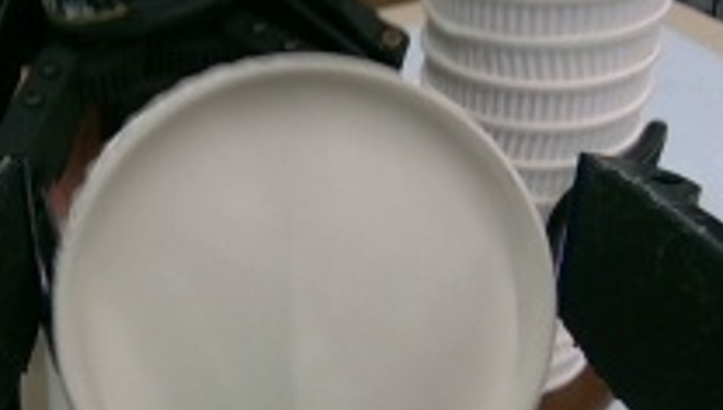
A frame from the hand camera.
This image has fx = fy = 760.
For this image, determine the depth of the point at (338,213).
[a] 5 cm
[b] 9 cm
b
Which one is farther, camera-wise: the point at (112,258) or the point at (241,29)?
[a] the point at (112,258)
[b] the point at (241,29)
b
Length of the straight line joining the point at (415,46) and the point at (338,213)?
[a] 35 cm
[b] 58 cm
b
Depth check: which is nearer the camera, the point at (415,46) or the point at (300,140)?
[a] the point at (415,46)
[b] the point at (300,140)
b
